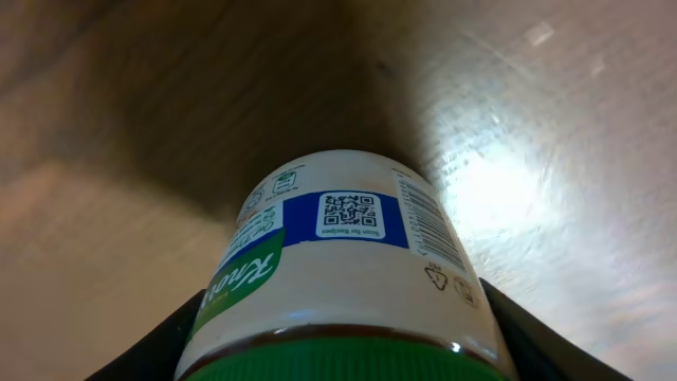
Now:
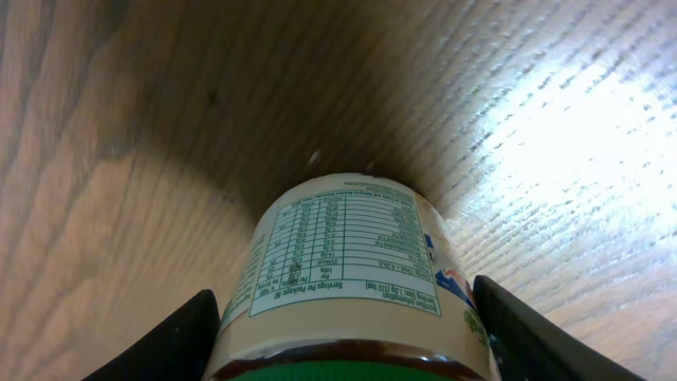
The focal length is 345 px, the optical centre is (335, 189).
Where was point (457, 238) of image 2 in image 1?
[621, 186]
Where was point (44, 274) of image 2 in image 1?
out of view
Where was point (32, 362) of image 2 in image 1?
out of view
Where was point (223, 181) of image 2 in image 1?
[397, 41]
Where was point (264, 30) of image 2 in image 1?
out of view
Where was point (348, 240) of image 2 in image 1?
moved
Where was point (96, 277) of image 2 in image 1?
[81, 162]
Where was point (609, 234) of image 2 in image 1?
out of view
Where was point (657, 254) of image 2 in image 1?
out of view
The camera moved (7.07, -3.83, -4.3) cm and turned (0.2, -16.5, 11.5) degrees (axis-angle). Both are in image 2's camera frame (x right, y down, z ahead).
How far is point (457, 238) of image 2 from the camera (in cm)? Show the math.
In image 1: (621, 186)
Lens distortion: small
With the camera's turn undone = (621, 186) rotated by (-0.2, 16.5, -11.5) degrees = (839, 95)
Parallax in x = 839 − 457 = 382 px
Pixels from centre = 839 − 335 = 504 px
Depth = (focal length × move right − pixels from centre × move ahead) / parallax = (345 × 7.07 − 504 × (-4.3)) / 382 = (2439.15 − (-2167.2)) / 382 = 4606.35 / 382 = 12.1 cm
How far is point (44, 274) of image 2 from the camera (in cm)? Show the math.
In image 1: out of view, so can't triangulate
Depth by eye ≈ 17.1 cm
